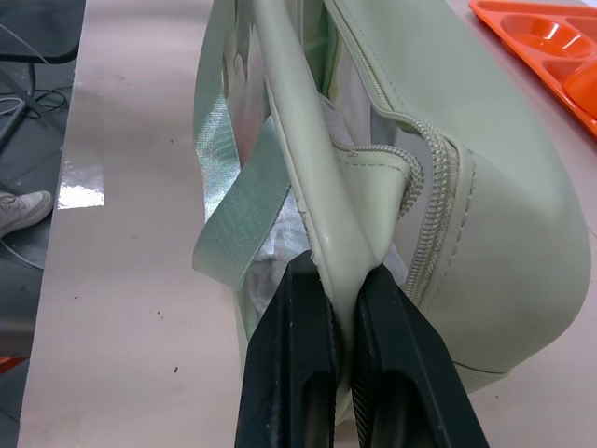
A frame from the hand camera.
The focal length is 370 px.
* **the spot at pixel (577,22) distance from viewpoint (m):** 0.535
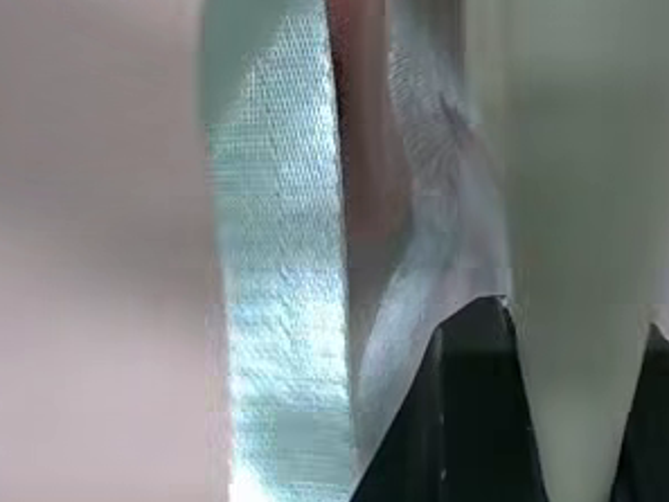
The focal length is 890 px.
* **the spot at pixel (595,496) distance from viewpoint (m):** 0.064
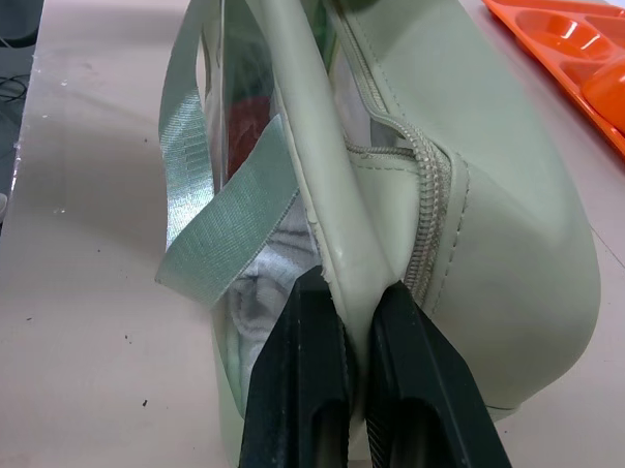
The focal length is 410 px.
* **the spot at pixel (397,204) distance from viewpoint (m):** 0.085
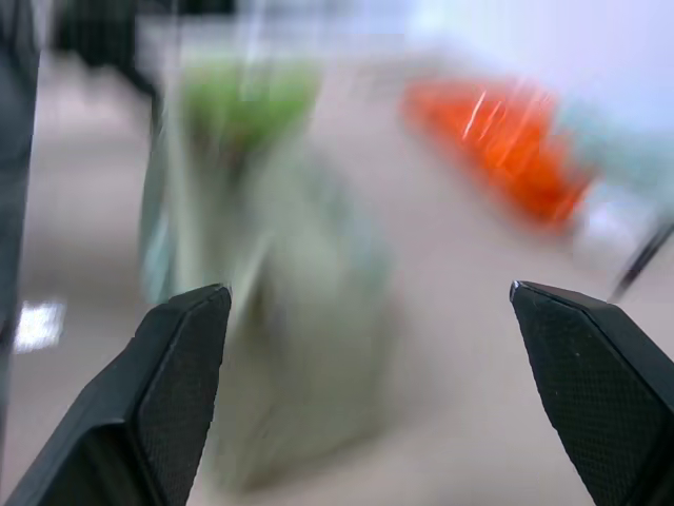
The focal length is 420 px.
* **the spot at pixel (616,313) distance from viewpoint (m):** 0.074
